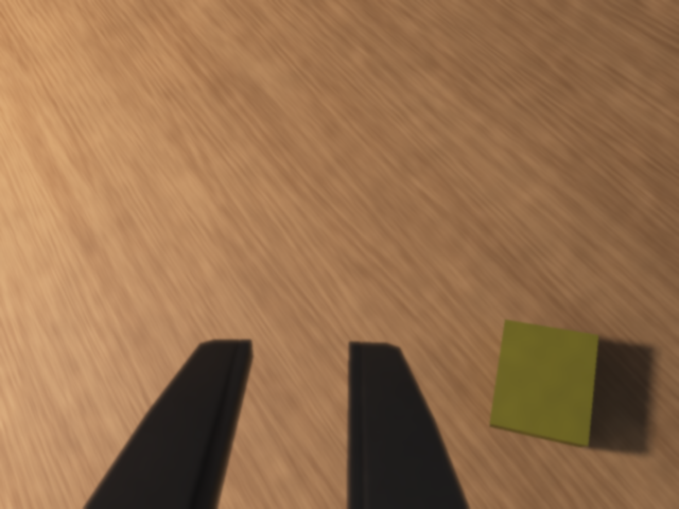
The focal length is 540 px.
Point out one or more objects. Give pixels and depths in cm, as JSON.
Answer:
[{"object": "block", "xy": [545, 383], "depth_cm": 19.3}]

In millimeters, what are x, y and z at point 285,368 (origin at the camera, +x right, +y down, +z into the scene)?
(-23, 50, 239)

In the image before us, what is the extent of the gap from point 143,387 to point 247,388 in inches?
2.06

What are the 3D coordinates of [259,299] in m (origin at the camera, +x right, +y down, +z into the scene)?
(-0.037, 0.021, 0.254)

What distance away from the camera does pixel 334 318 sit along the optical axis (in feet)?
0.79

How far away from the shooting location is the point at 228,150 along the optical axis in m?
0.29

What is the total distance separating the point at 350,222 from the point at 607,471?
0.471 ft

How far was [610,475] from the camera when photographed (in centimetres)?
19.4

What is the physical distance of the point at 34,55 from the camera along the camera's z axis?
358mm

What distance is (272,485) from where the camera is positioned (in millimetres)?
222

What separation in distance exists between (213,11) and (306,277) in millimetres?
187

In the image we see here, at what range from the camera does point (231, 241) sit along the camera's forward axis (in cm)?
26.9

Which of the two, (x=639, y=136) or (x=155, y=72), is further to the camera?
(x=155, y=72)

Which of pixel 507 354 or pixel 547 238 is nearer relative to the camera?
pixel 507 354

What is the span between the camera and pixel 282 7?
316 mm

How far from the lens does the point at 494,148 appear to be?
250mm

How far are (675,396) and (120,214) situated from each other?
26.8 centimetres

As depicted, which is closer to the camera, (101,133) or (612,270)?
(612,270)
